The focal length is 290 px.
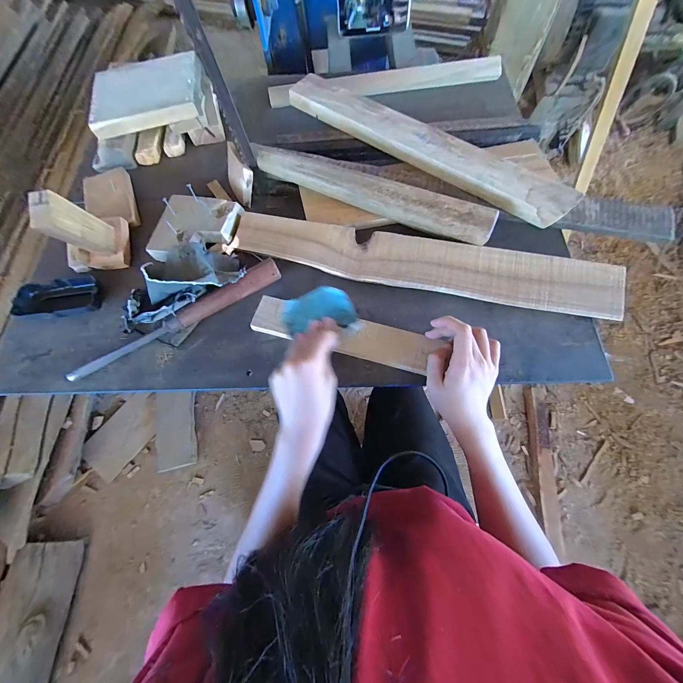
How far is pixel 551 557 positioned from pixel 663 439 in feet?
3.885

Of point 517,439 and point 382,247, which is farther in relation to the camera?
point 517,439

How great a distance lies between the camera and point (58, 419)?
38.51 inches

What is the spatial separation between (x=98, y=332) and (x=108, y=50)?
6.971ft

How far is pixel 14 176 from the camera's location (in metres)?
1.083

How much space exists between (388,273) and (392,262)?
0.051 ft

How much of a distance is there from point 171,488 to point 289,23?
1.370 metres

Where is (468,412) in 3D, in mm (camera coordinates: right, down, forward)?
(142, 79, 325)

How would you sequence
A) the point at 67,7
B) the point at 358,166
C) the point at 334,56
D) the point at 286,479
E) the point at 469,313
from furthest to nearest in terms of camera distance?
the point at 67,7 > the point at 334,56 > the point at 358,166 > the point at 469,313 > the point at 286,479

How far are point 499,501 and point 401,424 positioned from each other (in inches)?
12.44

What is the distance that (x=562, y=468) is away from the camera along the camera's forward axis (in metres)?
1.001

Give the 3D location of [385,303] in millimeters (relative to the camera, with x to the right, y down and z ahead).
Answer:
(60, -52, 398)

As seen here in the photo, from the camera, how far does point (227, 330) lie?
0.391 meters

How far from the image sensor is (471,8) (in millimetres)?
1783

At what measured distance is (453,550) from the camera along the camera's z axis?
0.250m

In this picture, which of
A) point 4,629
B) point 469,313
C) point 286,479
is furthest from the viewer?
point 4,629

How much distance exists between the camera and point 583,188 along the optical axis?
1.085 m

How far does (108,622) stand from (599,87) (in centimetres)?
235.5

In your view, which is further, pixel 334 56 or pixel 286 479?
pixel 334 56

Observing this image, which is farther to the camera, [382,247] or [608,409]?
[608,409]

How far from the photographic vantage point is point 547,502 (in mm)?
961

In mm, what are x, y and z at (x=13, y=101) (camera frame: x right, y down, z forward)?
(-1265, -926, 1120)

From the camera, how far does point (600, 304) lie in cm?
37.6
